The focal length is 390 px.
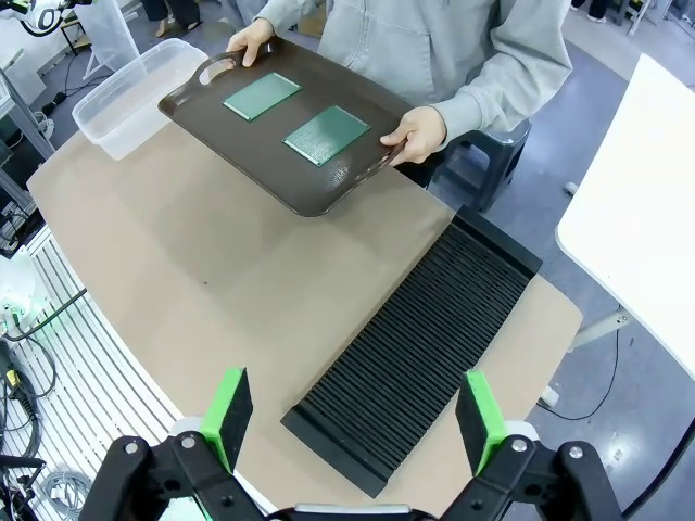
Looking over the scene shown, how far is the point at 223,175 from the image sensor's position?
0.754 meters

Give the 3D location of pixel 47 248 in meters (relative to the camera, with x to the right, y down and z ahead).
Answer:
(-0.811, -0.055, 0.838)

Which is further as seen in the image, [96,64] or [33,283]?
[96,64]

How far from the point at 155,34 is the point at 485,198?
2.603 m

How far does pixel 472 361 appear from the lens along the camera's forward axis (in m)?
0.601

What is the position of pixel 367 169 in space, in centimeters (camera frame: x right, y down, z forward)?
(2.8, -14.1, 55.0)

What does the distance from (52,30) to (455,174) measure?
2939 millimetres

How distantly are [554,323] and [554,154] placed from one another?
5.504 ft

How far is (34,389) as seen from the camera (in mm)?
696

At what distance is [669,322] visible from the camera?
63.2 centimetres

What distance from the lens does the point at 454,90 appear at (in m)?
0.666

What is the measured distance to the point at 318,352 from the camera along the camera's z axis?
623 millimetres

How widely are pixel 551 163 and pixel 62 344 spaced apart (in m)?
2.267

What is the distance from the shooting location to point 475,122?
55.9cm

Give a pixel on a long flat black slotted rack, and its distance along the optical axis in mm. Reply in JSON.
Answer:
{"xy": [418, 337], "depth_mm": 617}

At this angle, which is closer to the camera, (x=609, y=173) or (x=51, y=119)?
(x=609, y=173)

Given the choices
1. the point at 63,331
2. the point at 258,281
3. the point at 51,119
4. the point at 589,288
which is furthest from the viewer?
the point at 51,119

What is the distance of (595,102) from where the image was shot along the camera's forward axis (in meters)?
2.152
